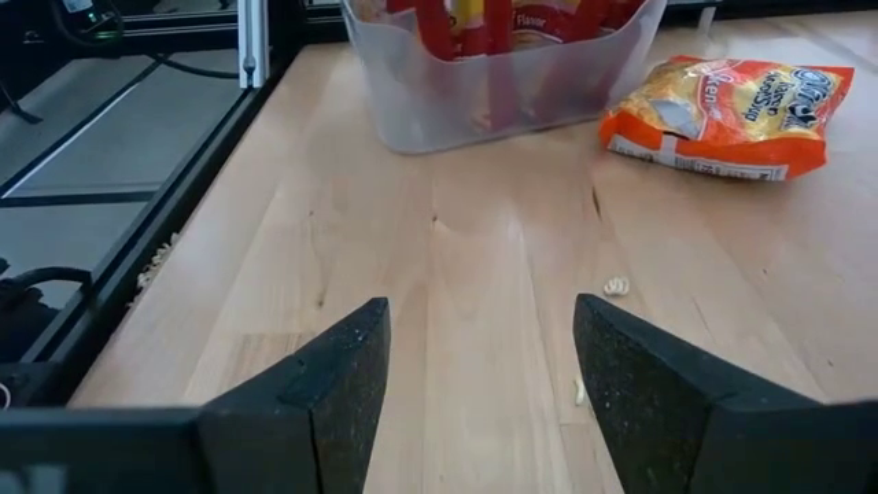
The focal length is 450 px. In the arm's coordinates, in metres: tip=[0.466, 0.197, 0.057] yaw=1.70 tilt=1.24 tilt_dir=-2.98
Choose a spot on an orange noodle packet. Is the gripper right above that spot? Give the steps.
Orange noodle packet: pixel (723, 117)
Where the gripper would land: (488, 444)
Gap right in the image: about 0.146 m
Gap up in the image: about 0.166 m
Image right, in the arm's axes = (cos(yaw), sin(yaw)) = (cos(1.70), sin(1.70)) = (-0.129, 0.992)
Image up, in the arm's axes = (-sin(yaw), cos(yaw)) = (-0.992, -0.129)
Move = gap right * image right + gap up * image up = 0.146 * (-0.129, 0.992) + 0.166 * (-0.992, -0.129) = (-0.184, 0.123) m
New position = tip + move = (0.466, 0.197) + (-0.184, 0.123) = (0.282, 0.320) m
Distance to move = sqrt((-0.184)^2 + 0.123^2) = 0.221 m
Lined up (within 0.02 m)? 0.221 >= 0.02, so no
